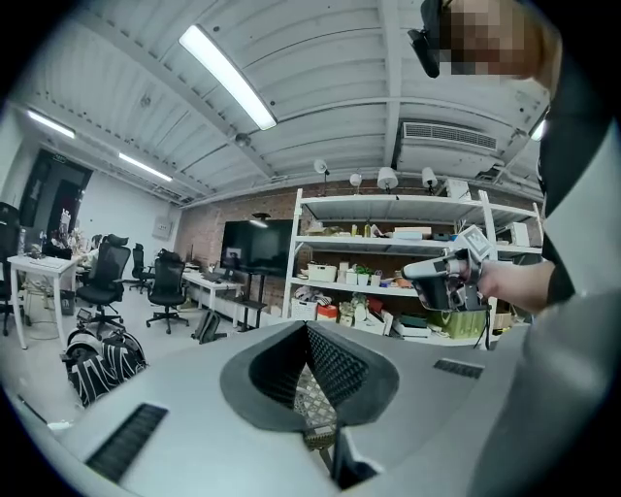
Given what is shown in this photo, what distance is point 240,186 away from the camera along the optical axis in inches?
114.21

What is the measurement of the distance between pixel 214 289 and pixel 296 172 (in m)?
2.475

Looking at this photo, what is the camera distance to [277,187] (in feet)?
8.325

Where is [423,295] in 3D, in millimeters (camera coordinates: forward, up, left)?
(234, -91, -226)

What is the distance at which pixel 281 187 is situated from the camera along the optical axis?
8.305 feet

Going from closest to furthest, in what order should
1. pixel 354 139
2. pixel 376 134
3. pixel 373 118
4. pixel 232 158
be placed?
pixel 373 118, pixel 376 134, pixel 354 139, pixel 232 158

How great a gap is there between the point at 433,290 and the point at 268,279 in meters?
2.278

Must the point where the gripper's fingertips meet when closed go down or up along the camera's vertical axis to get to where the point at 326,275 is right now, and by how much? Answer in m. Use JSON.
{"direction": "down", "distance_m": 0.180}

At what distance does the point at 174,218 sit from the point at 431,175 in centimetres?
604.8

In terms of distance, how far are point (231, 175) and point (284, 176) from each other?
4.430ft

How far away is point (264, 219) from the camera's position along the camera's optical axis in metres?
1.873

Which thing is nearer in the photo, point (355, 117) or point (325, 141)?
point (355, 117)

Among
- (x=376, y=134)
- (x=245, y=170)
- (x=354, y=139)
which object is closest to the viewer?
(x=376, y=134)

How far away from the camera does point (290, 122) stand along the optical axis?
153.7cm

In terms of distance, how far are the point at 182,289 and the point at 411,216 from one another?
3.505m

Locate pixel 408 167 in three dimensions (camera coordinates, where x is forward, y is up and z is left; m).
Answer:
(1.625, 1.132, -1.405)

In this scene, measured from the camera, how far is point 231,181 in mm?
3006

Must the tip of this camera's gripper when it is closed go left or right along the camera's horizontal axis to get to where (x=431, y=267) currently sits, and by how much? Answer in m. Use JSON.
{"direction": "right", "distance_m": 0.207}

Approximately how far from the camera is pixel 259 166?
2.246 metres

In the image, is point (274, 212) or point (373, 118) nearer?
point (373, 118)

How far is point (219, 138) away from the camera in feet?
5.716

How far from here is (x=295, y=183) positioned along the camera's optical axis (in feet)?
7.868

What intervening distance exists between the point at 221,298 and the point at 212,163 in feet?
8.800

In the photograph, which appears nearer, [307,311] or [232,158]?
[307,311]

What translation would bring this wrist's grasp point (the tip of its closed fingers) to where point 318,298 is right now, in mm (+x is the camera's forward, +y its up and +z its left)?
(1307, -442, -107)

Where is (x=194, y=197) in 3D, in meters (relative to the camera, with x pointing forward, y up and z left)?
(3.472, 1.492, 3.244)

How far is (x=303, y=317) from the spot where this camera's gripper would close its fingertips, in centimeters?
135.9
